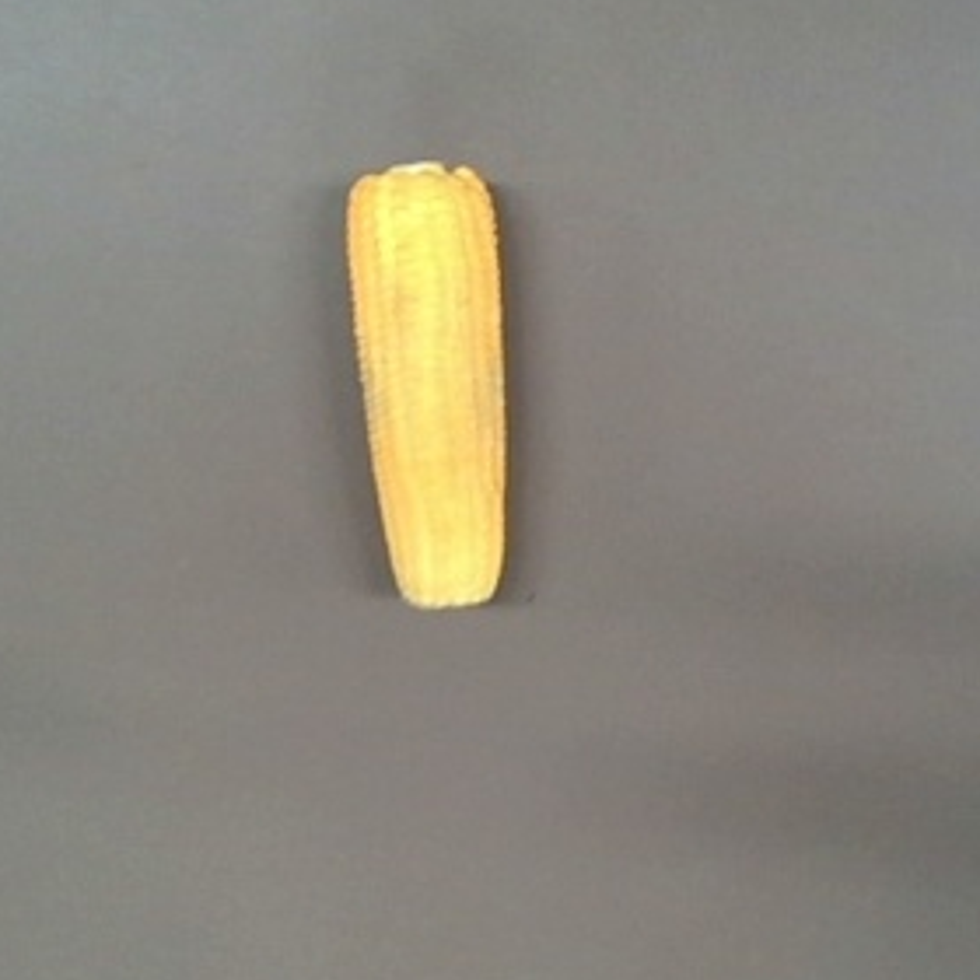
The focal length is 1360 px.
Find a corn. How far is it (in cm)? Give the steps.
Pixel: (421, 222)
Edge pixels: (415, 165), (452, 608)
Apparent size = √((452 - 415)² + (608 - 165)²) = 445 px
Physical size ≈ 15.3 cm
Distance = focal length × physical size / apparent size = 1360 × 15.3 / 445 = 46.8 cm
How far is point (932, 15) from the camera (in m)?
0.47
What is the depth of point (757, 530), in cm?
51.7
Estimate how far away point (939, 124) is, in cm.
48.2
